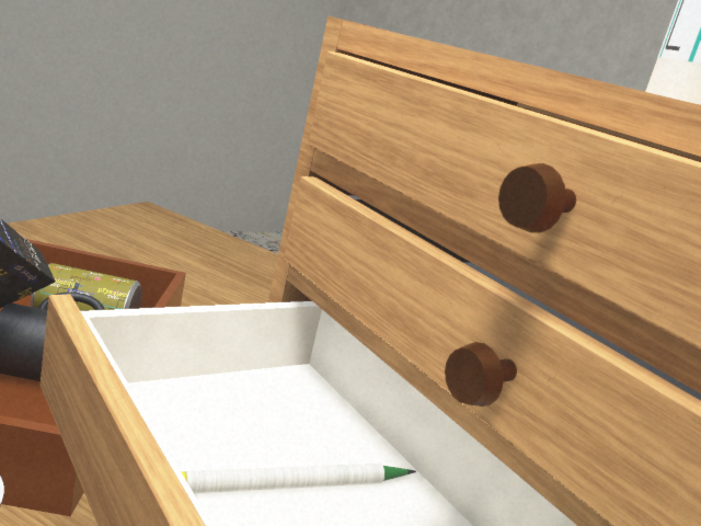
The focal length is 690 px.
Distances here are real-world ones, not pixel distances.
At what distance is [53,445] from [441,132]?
1.297ft

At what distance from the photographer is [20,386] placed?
70.3cm

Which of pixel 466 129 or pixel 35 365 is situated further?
pixel 35 365

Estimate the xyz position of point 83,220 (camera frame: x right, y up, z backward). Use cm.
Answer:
(-46.4, 7.3, -120.3)

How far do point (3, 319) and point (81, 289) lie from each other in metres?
0.12

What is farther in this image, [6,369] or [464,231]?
[6,369]

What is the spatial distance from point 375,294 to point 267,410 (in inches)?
4.37

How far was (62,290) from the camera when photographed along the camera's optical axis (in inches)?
31.23

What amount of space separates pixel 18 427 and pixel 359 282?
314mm

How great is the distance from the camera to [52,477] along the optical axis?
54.7 centimetres

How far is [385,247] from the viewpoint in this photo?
15.05 inches

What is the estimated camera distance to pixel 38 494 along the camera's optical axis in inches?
21.72

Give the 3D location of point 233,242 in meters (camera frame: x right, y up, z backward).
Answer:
(-0.216, 0.037, -1.278)

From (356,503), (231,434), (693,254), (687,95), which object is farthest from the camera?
(231,434)

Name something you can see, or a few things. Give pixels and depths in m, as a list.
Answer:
- pen (289,477): 0.365 m

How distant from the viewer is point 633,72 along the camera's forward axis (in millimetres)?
2555

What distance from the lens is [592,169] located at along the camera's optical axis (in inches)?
10.89

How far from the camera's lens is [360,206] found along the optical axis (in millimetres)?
411
